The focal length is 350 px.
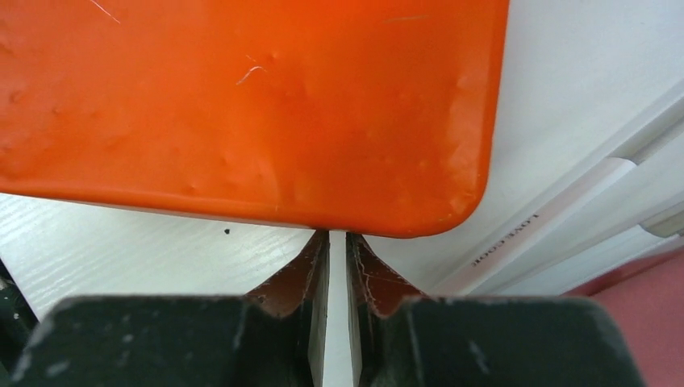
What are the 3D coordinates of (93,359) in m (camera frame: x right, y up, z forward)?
(-0.022, -0.015, 0.031)

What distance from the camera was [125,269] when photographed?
0.592 feet

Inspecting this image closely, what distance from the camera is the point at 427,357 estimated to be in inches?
1.29

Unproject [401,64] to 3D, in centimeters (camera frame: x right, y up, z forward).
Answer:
(1.9, 4.2, 11.1)

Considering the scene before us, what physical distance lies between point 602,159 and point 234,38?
0.610 ft

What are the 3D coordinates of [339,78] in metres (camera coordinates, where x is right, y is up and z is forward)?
(0.000, 0.037, 0.111)

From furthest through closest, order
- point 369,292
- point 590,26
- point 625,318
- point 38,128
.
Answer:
point 590,26 > point 625,318 > point 38,128 > point 369,292

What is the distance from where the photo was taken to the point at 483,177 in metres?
0.111

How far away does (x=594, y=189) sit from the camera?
15.9cm

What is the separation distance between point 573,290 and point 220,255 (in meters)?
0.177

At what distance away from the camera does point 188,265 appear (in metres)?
0.181

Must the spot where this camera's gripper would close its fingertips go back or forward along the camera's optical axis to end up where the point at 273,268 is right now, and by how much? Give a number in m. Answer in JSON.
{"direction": "forward", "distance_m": 0.031}

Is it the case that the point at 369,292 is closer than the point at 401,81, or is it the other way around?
the point at 369,292

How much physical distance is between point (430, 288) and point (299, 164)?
11.1 centimetres

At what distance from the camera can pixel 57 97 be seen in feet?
0.357

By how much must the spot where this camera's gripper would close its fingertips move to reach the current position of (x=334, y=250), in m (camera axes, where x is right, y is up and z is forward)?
(-0.001, -0.012, 0.031)

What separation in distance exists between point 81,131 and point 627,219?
24.6 centimetres

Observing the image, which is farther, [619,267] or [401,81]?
[619,267]

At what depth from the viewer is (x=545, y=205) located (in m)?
0.175

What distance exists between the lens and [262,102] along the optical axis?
111 millimetres

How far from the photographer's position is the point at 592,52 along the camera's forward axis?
6.95 inches

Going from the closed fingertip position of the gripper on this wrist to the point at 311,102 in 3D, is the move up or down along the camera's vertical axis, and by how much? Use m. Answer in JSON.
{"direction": "up", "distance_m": 0.046}

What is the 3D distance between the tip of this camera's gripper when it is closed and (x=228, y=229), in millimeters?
64

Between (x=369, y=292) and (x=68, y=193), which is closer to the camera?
(x=369, y=292)

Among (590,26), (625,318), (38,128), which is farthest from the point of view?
(590,26)

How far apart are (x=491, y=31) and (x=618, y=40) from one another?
118 mm
